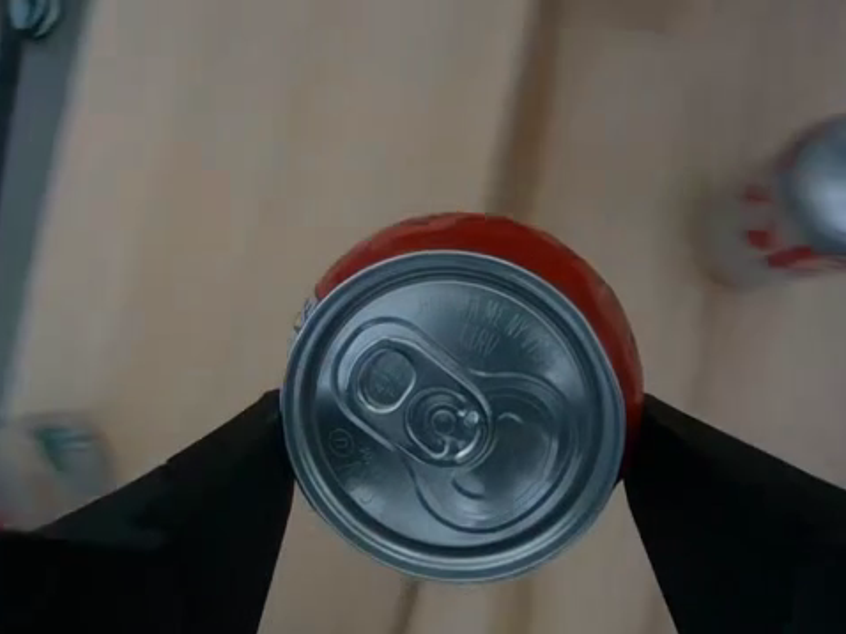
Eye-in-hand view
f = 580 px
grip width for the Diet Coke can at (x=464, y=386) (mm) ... 54
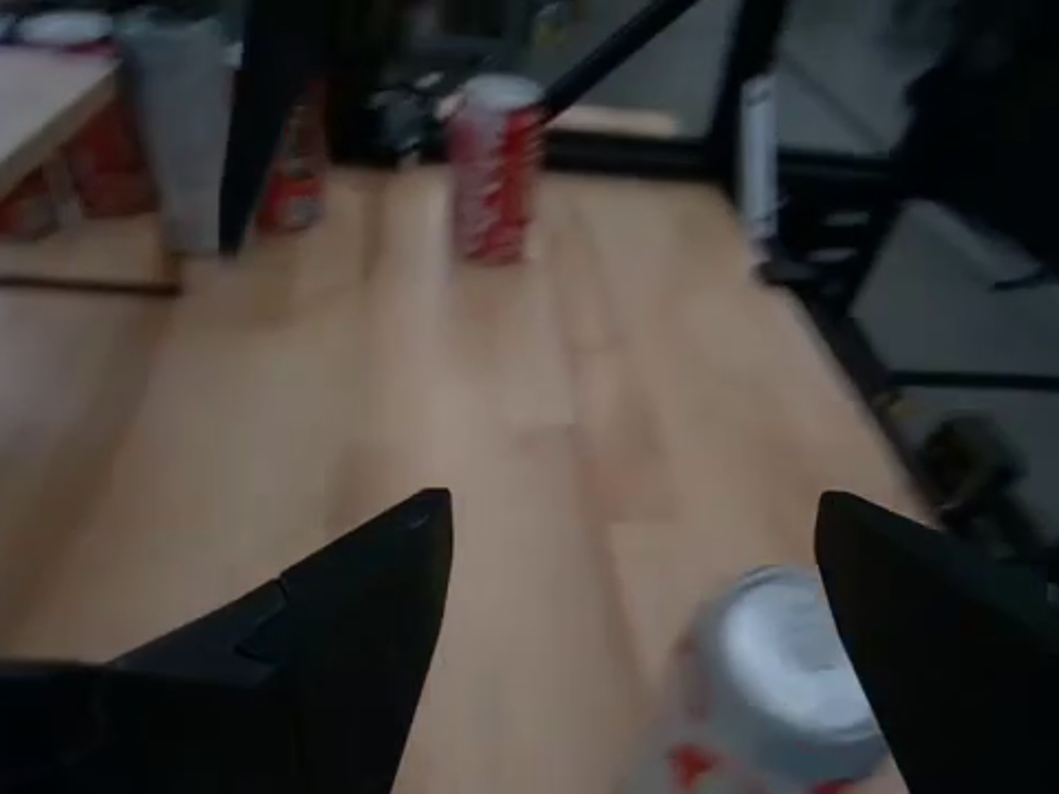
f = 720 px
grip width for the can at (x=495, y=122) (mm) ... 61
